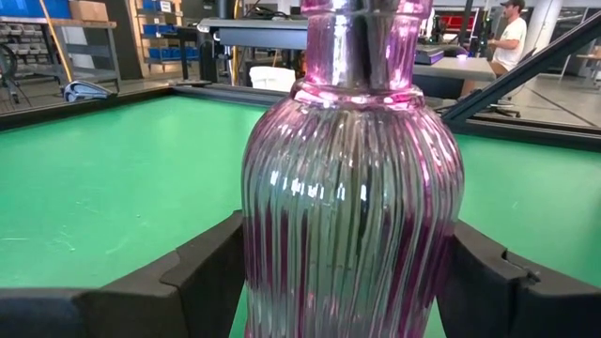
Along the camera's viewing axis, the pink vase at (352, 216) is 7.2 centimeters out.
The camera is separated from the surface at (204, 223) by 20.4 centimeters.
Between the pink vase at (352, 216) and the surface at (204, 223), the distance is 15.6 centimeters.
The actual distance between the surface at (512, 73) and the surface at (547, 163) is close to 12.6 centimeters.
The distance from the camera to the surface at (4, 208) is 21.0 centimeters.
